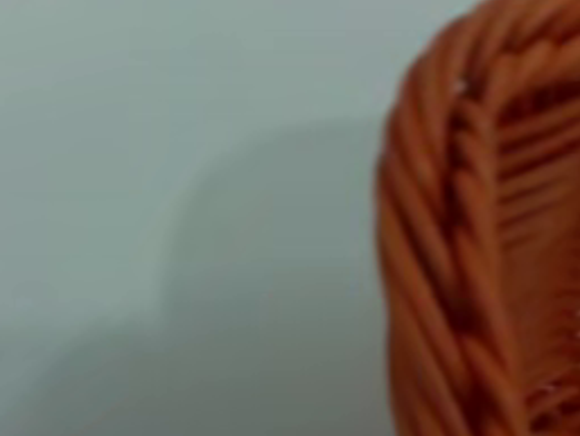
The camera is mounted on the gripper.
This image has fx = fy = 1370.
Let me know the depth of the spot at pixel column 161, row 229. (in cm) 30.9 cm
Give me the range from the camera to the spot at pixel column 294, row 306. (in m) 0.303 m
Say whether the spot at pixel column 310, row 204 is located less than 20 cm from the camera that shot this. no
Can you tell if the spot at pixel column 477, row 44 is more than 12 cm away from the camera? yes
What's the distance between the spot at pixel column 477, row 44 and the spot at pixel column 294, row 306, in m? 0.111 m
